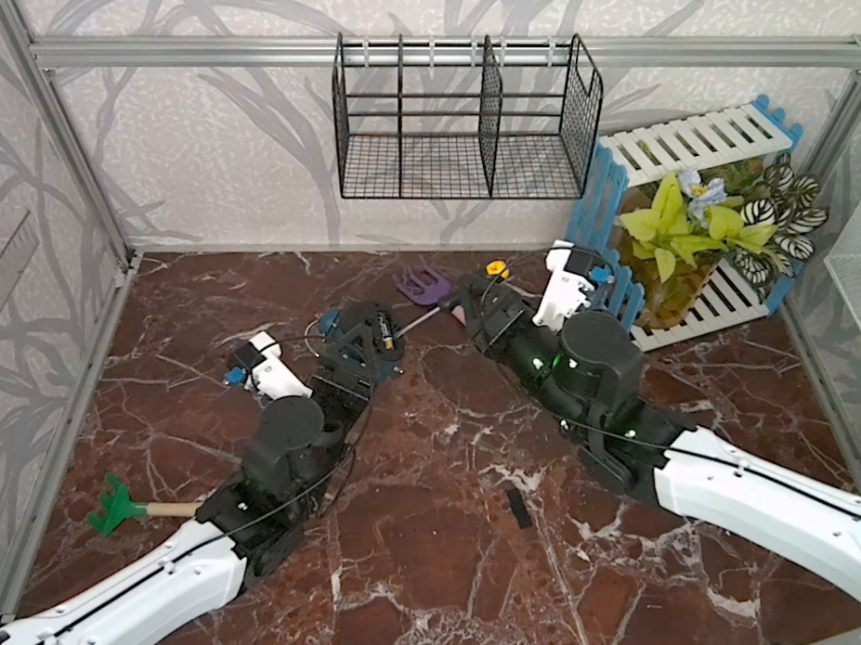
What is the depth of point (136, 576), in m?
0.514
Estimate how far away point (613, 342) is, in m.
0.578
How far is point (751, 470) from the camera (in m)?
0.532
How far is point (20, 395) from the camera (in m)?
0.974
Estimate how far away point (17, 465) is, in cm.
96.6
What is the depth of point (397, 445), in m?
0.988
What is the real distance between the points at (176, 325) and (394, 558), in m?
0.535
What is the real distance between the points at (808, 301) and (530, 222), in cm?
49.7
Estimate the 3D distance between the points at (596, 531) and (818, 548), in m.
0.447
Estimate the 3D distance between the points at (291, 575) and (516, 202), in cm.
71.2
